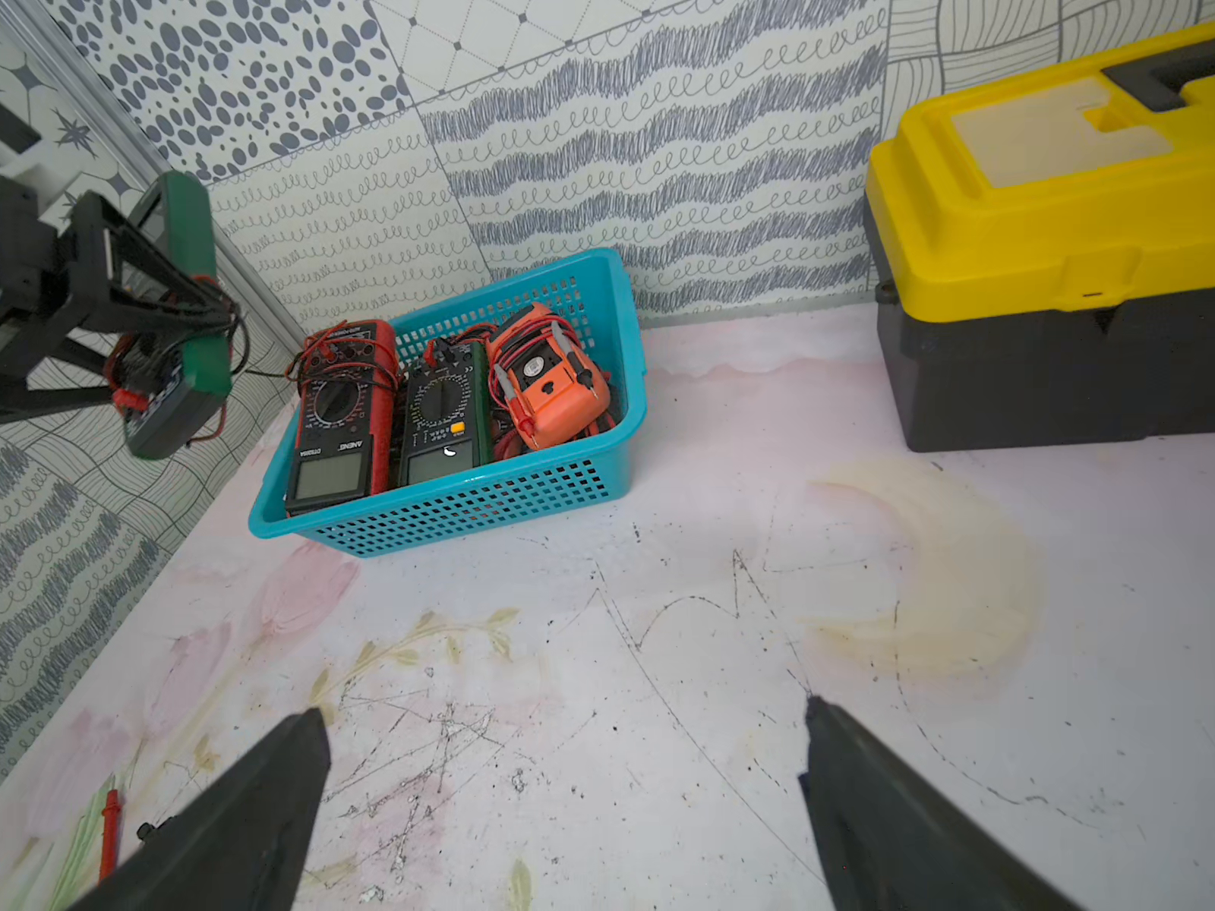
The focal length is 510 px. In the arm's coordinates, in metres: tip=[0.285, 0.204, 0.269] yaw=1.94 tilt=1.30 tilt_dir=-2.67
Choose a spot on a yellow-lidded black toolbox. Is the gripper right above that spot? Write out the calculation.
Yellow-lidded black toolbox: at (1081, 194)
Going straight down, the gripper lands: below the picture
Error right in the picture: about 0.235 m
Error up in the picture: about 0.216 m
Picture right, in the arm's axes = (cos(yaw), sin(yaw)) = (cos(1.94), sin(1.94)) = (-0.361, 0.933)
Picture up, in the arm's axes = (-sin(yaw), cos(yaw)) = (-0.933, -0.361)
Move = error right * picture right + error up * picture up = 0.235 * (-0.361, 0.933) + 0.216 * (-0.933, -0.361) = (-0.286, 0.141) m
Goal = tip + move = (0.285, 0.204) + (-0.286, 0.141) = (-0.001, 0.345) m
Length of the move = sqrt((-0.286)^2 + 0.141^2) = 0.319 m
Lined up (within 0.02 m)? 0.319 >= 0.02, so no
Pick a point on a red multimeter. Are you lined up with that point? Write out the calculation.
Red multimeter: at (347, 362)
Going straight down, the gripper lands: below the picture
Error right in the picture: about -0.243 m
Error up in the picture: about 0.358 m
Picture right, in the arm's axes = (cos(yaw), sin(yaw)) = (cos(1.94), sin(1.94)) = (-0.361, 0.933)
Picture up, in the arm's axes = (-sin(yaw), cos(yaw)) = (-0.933, -0.361)
Move = error right * picture right + error up * picture up = -0.243 * (-0.361, 0.933) + 0.358 * (-0.933, -0.361) = (-0.246, -0.356) m
Goal = tip + move = (0.285, 0.204) + (-0.246, -0.356) = (0.039, -0.152) m
Length of the move = sqrt((-0.246)^2 + (-0.356)^2) = 0.433 m
Lined up (within 0.02 m)? 0.433 >= 0.02, so no
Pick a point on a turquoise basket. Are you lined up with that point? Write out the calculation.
Turquoise basket: at (555, 472)
Going straight down, the gripper lands: below the picture
Error right in the picture: about -0.064 m
Error up in the picture: about 0.239 m
Picture right, in the arm's axes = (cos(yaw), sin(yaw)) = (cos(1.94), sin(1.94)) = (-0.361, 0.933)
Picture up, in the arm's axes = (-sin(yaw), cos(yaw)) = (-0.933, -0.361)
Move = error right * picture right + error up * picture up = -0.064 * (-0.361, 0.933) + 0.239 * (-0.933, -0.361) = (-0.200, -0.146) m
Goal = tip + move = (0.285, 0.204) + (-0.200, -0.146) = (0.085, 0.058) m
Length of the move = sqrt((-0.200)^2 + (-0.146)^2) = 0.248 m
Lined up (within 0.02 m)? 0.248 >= 0.02, so no
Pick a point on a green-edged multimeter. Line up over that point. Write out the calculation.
Green-edged multimeter: at (449, 434)
Going straight down, the gripper lands: below the picture
Error right in the picture: about -0.162 m
Error up in the picture: about 0.303 m
Picture right, in the arm's axes = (cos(yaw), sin(yaw)) = (cos(1.94), sin(1.94)) = (-0.361, 0.933)
Picture up, in the arm's axes = (-sin(yaw), cos(yaw)) = (-0.933, -0.361)
Move = error right * picture right + error up * picture up = -0.162 * (-0.361, 0.933) + 0.303 * (-0.933, -0.361) = (-0.224, -0.261) m
Goal = tip + move = (0.285, 0.204) + (-0.224, -0.261) = (0.061, -0.057) m
Length of the move = sqrt((-0.224)^2 + (-0.261)^2) = 0.344 m
Lined up before moving (within 0.02 m)? 0.344 >= 0.02, so no
